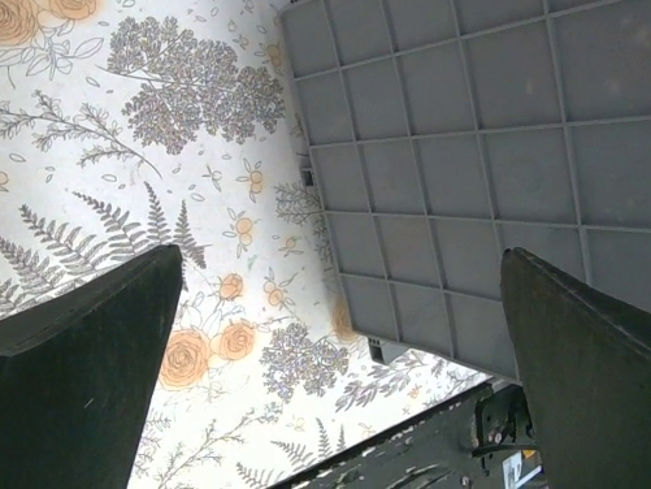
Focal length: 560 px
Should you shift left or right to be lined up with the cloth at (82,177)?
left
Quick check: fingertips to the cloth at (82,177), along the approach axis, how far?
13.6 cm
